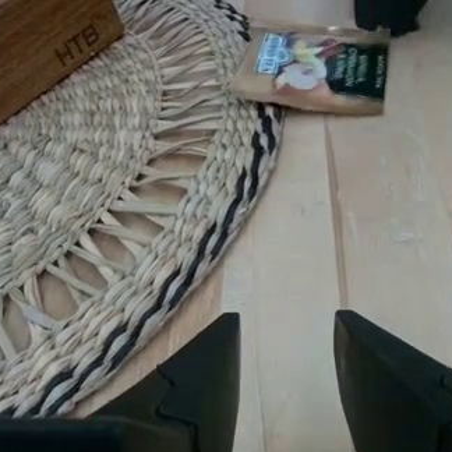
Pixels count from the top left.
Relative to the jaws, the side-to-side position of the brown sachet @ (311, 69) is 2.3 centimetres to the right.
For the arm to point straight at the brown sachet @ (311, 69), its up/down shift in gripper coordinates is 6.7 centimetres up.
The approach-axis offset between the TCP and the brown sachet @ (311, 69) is 15.8 centimetres.
